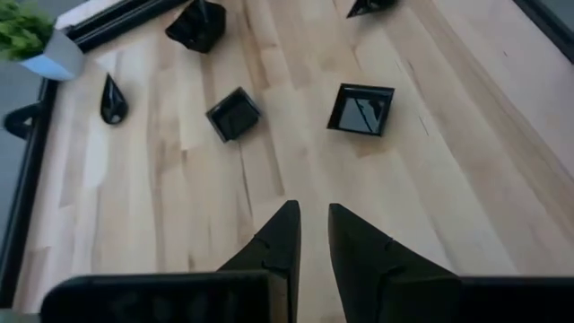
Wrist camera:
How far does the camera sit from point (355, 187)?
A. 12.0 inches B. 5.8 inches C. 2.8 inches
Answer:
A.
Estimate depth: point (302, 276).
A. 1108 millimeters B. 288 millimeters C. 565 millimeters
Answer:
B.
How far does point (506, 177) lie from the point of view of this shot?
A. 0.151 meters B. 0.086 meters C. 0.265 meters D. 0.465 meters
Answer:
C.
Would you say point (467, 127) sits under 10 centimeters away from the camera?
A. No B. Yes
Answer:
A.
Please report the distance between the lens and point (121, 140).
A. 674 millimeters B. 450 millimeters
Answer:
B.
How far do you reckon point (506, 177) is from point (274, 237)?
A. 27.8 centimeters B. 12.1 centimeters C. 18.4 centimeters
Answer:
A.
